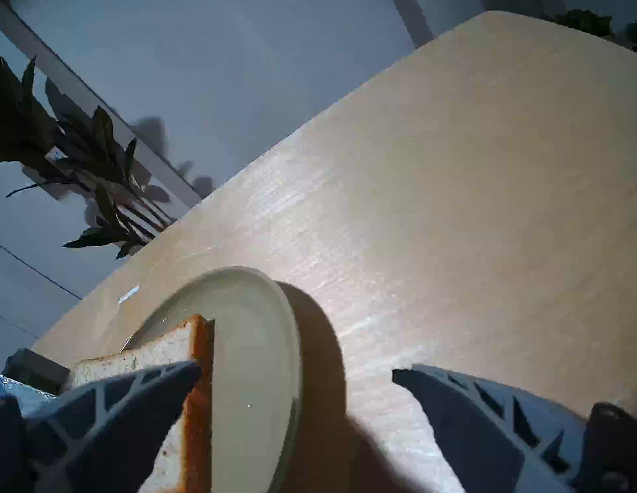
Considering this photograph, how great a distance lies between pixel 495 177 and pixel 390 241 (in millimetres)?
67

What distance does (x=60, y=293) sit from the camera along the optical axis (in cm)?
201.0

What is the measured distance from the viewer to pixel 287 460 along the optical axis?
4.34 inches

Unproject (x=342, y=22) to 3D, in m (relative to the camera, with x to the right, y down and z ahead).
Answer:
(0.100, -0.900, 1.247)

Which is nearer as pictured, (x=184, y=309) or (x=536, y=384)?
(x=536, y=384)

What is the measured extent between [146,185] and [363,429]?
1.691 meters

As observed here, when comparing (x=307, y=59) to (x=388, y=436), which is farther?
(x=307, y=59)

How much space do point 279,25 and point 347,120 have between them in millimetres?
1190

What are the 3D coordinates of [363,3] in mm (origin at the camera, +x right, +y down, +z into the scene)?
(181, -964, 1208)

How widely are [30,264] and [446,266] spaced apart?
264.4cm

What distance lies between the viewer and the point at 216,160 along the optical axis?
1.698 meters

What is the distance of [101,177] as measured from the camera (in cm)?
134.8

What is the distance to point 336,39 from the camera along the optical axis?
4.219ft

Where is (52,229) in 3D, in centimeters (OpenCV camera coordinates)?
(-162.1, -12.9, 173.4)

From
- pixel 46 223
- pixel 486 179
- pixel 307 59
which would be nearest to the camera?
pixel 486 179

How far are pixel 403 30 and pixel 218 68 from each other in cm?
82.5

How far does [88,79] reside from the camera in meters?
1.340

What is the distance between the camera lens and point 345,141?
298 mm

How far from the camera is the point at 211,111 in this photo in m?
1.545

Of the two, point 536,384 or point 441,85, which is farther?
point 441,85

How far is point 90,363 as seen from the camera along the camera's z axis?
0.212m

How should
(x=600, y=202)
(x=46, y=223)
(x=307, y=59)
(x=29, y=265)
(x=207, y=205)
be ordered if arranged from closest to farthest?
(x=600, y=202), (x=207, y=205), (x=307, y=59), (x=46, y=223), (x=29, y=265)

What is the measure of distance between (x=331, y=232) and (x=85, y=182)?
1.595m
